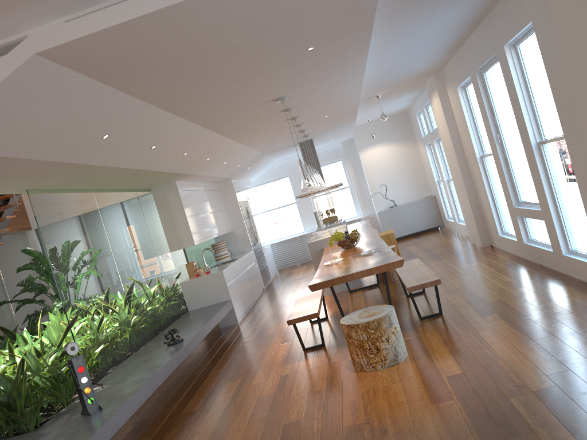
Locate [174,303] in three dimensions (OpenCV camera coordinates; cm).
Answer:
(-167, 118, 712)

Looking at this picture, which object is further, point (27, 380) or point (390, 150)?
point (390, 150)

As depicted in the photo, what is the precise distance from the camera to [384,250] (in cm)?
538

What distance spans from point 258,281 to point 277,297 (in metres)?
1.00

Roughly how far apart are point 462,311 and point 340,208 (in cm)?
765

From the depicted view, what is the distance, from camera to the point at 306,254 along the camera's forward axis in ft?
40.5

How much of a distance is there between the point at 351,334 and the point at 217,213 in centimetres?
557

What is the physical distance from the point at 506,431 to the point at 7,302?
6.64 m

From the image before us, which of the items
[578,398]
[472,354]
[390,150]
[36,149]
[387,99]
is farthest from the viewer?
[390,150]

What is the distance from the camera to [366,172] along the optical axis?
38.2 feet

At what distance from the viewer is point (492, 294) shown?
511 cm

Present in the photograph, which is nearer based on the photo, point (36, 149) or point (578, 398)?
point (578, 398)

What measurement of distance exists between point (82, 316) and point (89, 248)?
797 mm

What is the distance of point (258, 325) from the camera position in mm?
6942

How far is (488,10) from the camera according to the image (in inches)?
194

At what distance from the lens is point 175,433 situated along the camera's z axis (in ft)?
13.0

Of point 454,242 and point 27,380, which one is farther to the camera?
point 454,242

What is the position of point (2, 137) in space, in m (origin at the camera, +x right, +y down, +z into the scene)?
(-1.72, -0.49, 3.00)

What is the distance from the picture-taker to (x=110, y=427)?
3563 mm

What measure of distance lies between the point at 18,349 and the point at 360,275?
4201 millimetres

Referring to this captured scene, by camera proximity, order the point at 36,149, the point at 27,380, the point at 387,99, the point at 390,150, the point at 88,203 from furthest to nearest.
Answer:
the point at 390,150 → the point at 387,99 → the point at 88,203 → the point at 27,380 → the point at 36,149

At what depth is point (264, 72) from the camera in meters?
4.07

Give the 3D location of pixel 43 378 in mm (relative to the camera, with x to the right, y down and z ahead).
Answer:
(-2134, 1355, 4345)
